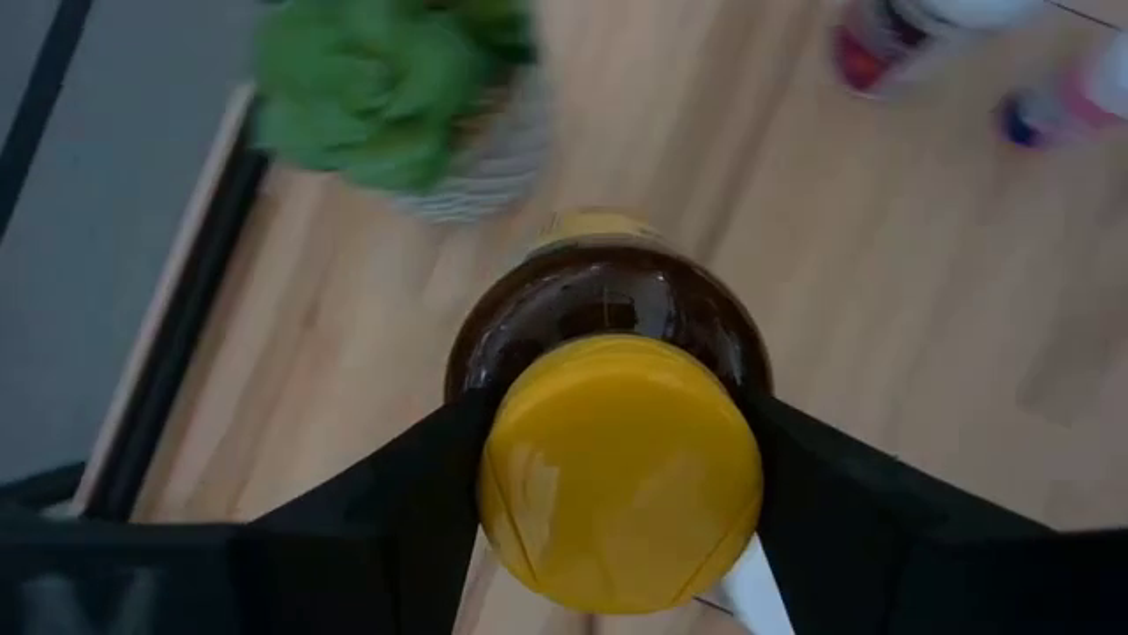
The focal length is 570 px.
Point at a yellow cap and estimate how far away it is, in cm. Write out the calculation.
Location: (621, 478)
Endpoints: (480, 474), (760, 474)
Apparent span = 760 - 480 = 280 px
Real span ≈ 4.4 cm
Depth = focal length × real span / apparent span = 570 × 4.4 / 280 = 9.0 cm
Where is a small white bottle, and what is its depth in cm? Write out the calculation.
Location: (1054, 113)
Endpoints: (1060, 74), (1093, 134)
Apparent span = √((1093 - 1060)² + (134 - 74)²) = 68 px
Real span ≈ 3.5 cm
Depth = focal length × real span / apparent span = 570 × 3.5 / 68 = 29.3 cm
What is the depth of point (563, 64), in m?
0.384
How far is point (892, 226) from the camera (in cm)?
33.5
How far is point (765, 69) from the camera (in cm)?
38.1
